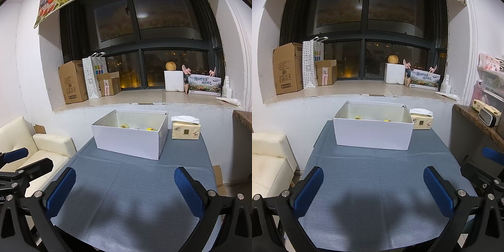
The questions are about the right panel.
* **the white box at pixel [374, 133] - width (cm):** 27.9
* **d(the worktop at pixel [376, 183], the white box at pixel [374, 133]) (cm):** 17.3
